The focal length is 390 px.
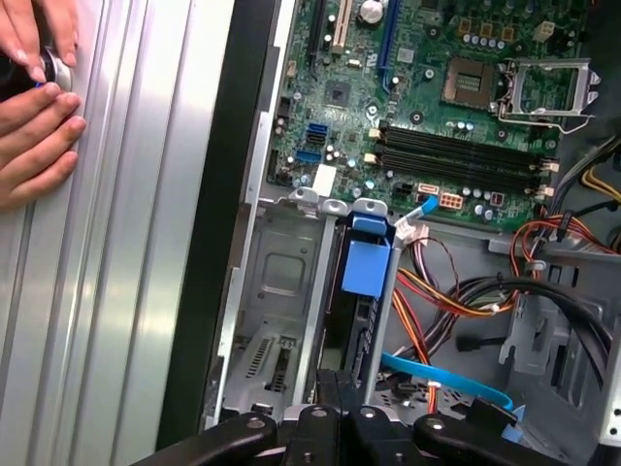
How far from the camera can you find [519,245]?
33.5 cm

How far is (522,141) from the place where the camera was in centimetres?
33.1

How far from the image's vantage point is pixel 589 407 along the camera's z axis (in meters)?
0.240

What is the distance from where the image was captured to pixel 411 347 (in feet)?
0.921

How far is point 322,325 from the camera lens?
0.201 metres

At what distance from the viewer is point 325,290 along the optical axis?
0.200 metres

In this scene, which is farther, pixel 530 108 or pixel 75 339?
pixel 75 339

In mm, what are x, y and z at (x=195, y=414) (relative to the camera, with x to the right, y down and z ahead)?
(-55, 84, 183)

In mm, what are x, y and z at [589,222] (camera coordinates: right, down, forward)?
(250, -14, 341)

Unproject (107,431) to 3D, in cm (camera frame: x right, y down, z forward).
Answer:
(-19.6, 18.6, 36.5)

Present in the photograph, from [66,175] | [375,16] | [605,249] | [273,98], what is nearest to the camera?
[273,98]

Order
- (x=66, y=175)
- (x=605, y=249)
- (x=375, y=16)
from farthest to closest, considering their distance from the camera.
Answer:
(x=66, y=175) → (x=375, y=16) → (x=605, y=249)

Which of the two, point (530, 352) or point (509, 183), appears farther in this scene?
point (509, 183)

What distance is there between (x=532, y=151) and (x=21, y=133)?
0.436 meters

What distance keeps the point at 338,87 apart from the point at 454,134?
0.109m

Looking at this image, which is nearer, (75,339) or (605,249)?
(605,249)

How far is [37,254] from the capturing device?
0.360 meters

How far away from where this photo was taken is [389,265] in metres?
0.205

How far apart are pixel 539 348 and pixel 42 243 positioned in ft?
1.455

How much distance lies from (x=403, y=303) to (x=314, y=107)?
18.0 centimetres

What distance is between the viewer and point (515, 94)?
322 mm

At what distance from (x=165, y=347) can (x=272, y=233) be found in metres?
0.149

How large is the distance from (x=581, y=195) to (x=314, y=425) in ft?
1.156
